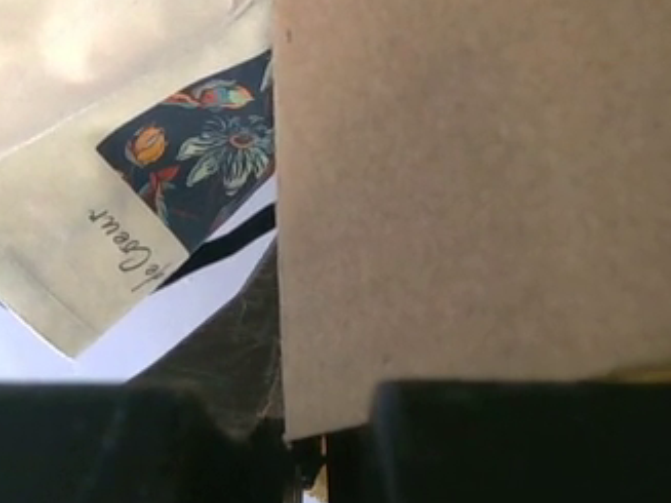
how much further is point column 154, row 317 than point column 173, row 220 from the cam
In millimeters, please. Roughly is fine.
273 mm
Between point column 286, row 378 and point column 152, row 122, how much farther out is the latter (millimeters)? Roughly is fine.
410 mm
Distance, point column 66, row 331 to point column 21, row 27 (millimeters)? Roughly is fine.
192 mm
